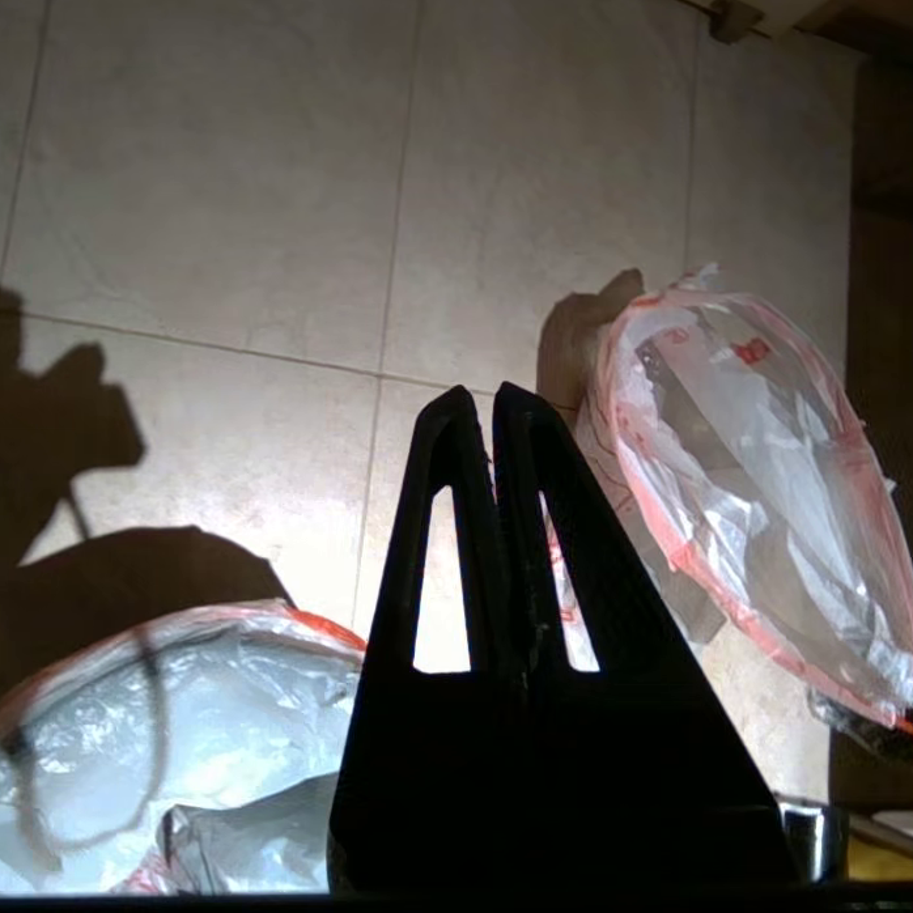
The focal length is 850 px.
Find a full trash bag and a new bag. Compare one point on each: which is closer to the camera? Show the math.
Full trash bag: pixel (763, 495), depth ≈ 61.7 cm
New bag: pixel (96, 756), depth ≈ 40.2 cm
Compare the depths: 40.2 < 61.7
Closer to the camera: new bag
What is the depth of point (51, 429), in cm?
65.5
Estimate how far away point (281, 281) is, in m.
0.732
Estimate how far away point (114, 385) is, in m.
0.674
